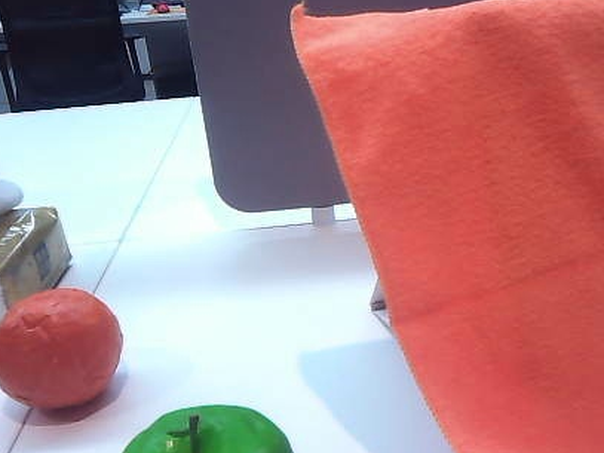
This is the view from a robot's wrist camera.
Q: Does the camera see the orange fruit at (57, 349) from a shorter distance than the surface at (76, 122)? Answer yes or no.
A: Yes
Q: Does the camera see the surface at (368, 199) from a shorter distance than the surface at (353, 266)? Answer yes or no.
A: Yes
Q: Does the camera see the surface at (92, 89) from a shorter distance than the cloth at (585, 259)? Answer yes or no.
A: No
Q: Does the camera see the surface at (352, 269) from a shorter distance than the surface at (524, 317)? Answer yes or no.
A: No
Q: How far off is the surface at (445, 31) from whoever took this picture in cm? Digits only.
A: 28.9
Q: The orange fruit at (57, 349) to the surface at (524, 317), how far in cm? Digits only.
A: 26.0
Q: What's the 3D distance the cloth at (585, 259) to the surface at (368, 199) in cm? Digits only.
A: 10.3
